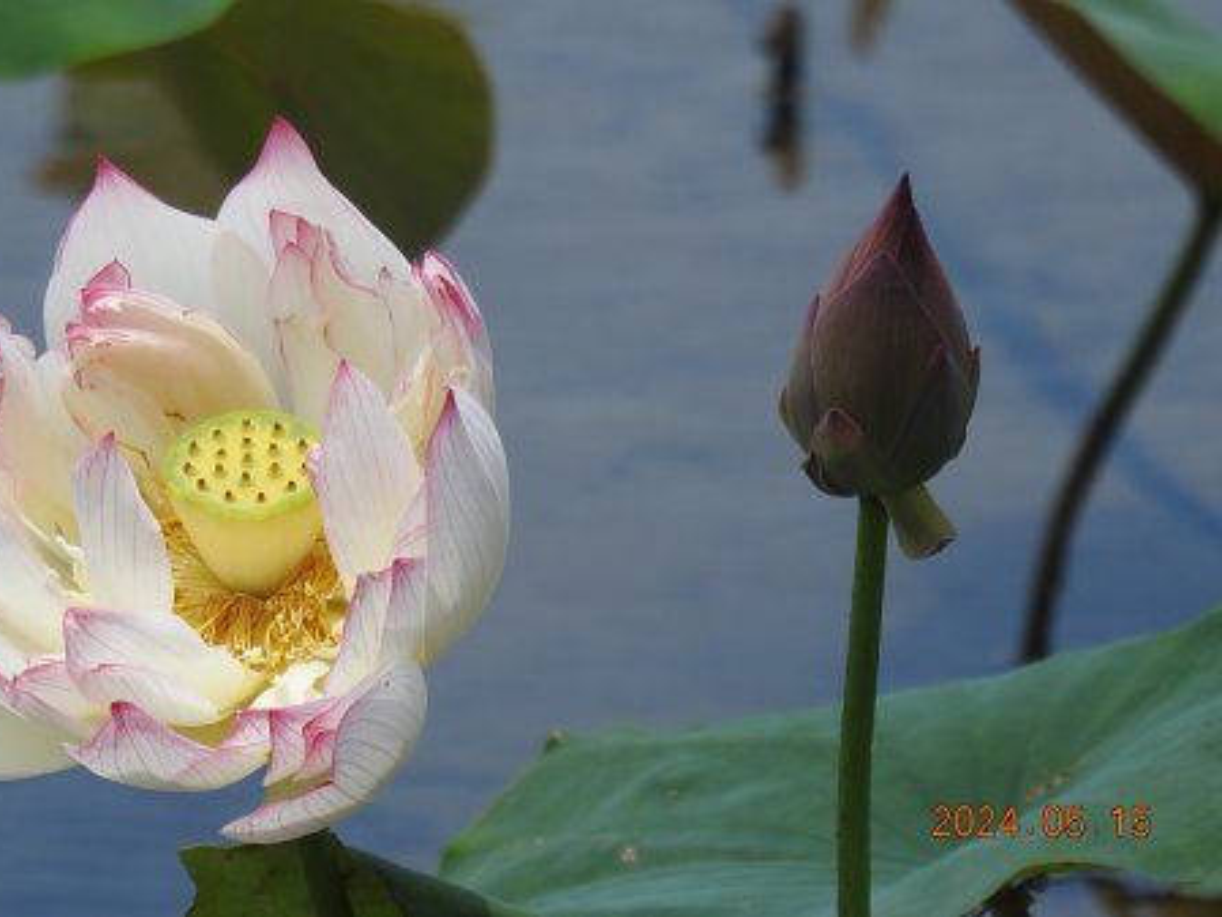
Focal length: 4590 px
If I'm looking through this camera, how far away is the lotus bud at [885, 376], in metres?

1.051 m

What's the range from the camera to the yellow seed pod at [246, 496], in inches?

42.4 in

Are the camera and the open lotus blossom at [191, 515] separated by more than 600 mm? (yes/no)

yes

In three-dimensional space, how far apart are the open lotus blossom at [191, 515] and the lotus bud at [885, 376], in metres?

0.169 m

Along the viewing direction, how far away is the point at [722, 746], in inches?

52.5 in

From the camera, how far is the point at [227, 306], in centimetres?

112.2 cm

